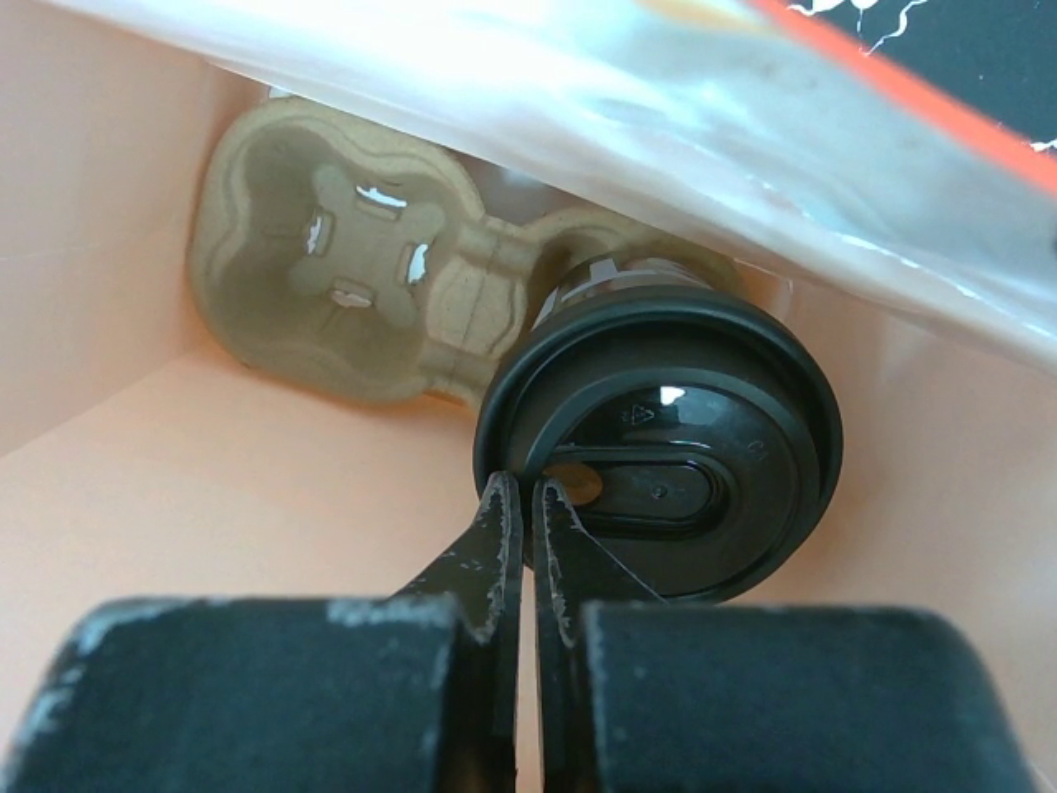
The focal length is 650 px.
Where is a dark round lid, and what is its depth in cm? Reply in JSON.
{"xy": [681, 413], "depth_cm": 14.2}
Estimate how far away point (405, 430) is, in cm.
26.0
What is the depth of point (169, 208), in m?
0.221
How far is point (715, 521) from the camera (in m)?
0.153
